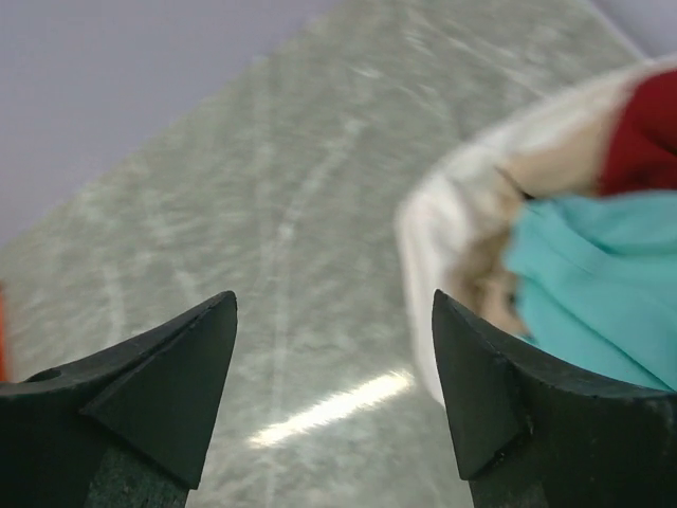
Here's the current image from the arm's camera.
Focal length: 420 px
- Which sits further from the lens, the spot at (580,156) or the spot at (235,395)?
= spot at (235,395)
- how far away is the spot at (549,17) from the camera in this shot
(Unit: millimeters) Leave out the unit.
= 408
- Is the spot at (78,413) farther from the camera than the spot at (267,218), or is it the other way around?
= spot at (267,218)
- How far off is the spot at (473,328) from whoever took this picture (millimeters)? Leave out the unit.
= 107
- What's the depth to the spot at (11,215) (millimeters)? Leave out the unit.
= 675
